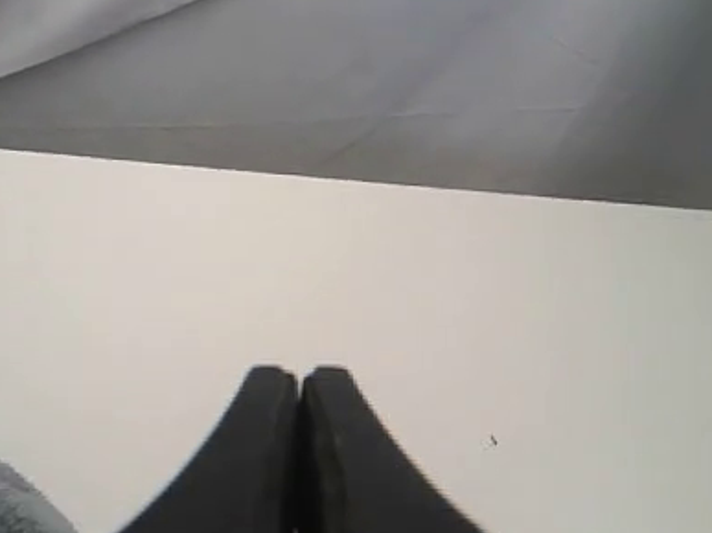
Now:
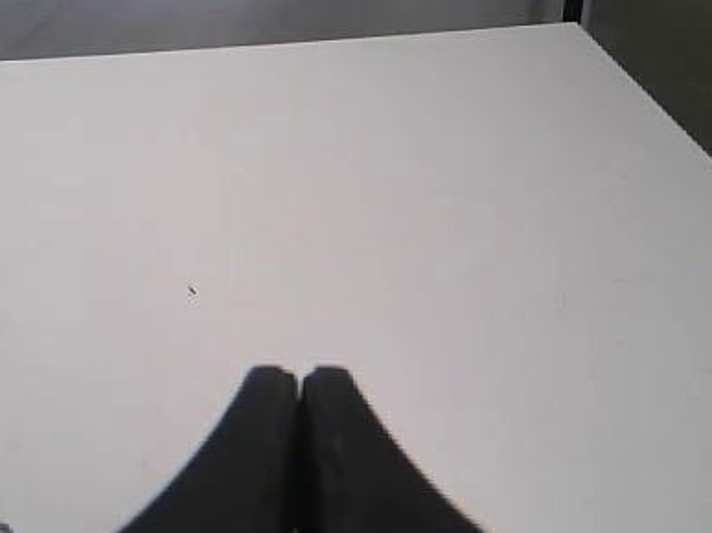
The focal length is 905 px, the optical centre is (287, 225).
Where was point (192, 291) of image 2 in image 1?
[493, 441]
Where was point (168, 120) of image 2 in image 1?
[480, 262]
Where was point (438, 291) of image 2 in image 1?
out of view
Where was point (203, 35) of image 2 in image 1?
[504, 176]
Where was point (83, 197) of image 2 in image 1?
[393, 323]
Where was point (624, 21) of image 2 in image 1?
out of view
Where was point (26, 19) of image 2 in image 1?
[340, 137]
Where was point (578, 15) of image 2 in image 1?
out of view
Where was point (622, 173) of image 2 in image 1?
out of view
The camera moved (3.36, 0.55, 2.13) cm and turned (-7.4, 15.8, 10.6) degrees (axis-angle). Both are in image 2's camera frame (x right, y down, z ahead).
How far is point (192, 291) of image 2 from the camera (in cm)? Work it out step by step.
Same point in image 1: (493, 441)
Lens distortion: small
With the camera's turn undone = (493, 441) rotated by (7.4, -15.8, -10.6) degrees = (263, 299)
Disparity in x = 263 - 192 = 71 px
Pixels from centre = 263 - 287 = -24 px
Depth = (focal length * move right - pixels from centre * move ahead) / disparity = (905 * 3.36 - (-24) * 2.13) / 71 = (3040.8 - (-51.12)) / 71 = 3091.92 / 71 = 43.5 cm
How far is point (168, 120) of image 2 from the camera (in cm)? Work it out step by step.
Same point in image 1: (480, 262)
Lens distortion: small
With the camera's turn undone = (480, 262) rotated by (7.4, -15.8, -10.6) degrees = (222, 133)
Disparity in x = 222 - 168 = 54 px
Pixels from centre = 222 - 287 = -65 px
Depth = (focal length * move right - pixels from centre * move ahead) / disparity = (905 * 3.36 - (-65) * 2.13) / 54 = (3040.8 - (-138.45)) / 54 = 3179.25 / 54 = 58.9 cm
